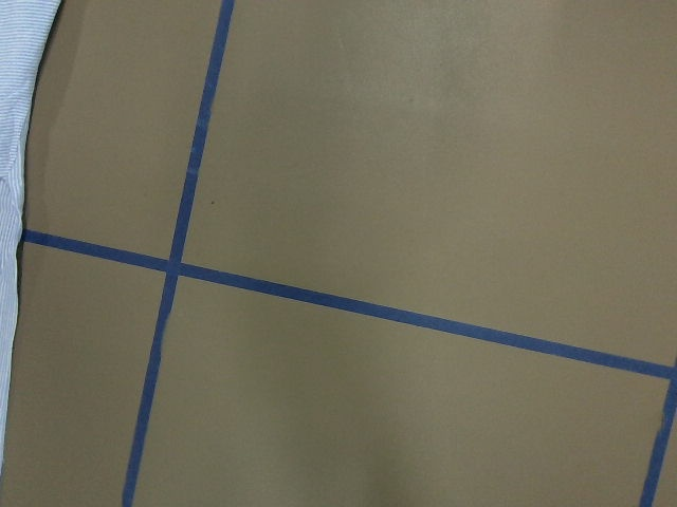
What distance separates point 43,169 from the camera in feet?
1.290

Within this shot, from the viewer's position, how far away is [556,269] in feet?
1.231

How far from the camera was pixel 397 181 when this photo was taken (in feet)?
1.243

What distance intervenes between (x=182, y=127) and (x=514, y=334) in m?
0.306

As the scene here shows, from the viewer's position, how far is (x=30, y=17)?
377mm

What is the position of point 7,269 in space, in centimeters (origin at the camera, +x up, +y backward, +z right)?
(-1.4, -39.4, -26.8)

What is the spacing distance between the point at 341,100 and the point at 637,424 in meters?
0.339

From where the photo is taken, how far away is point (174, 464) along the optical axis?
1.300ft

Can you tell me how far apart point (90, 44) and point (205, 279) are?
0.208m

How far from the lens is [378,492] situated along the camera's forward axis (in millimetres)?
389

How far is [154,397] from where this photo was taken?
0.395m

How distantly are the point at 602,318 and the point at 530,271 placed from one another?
2.57 inches

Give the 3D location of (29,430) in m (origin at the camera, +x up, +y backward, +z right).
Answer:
(-0.147, -0.401, -0.256)

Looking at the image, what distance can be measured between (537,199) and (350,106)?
0.526 feet

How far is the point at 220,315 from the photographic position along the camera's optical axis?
39.0cm

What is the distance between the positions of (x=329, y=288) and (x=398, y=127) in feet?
0.448

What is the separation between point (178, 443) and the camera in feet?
1.298

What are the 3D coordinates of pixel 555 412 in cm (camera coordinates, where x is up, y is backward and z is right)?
(-12.5, -37.9, 16.8)
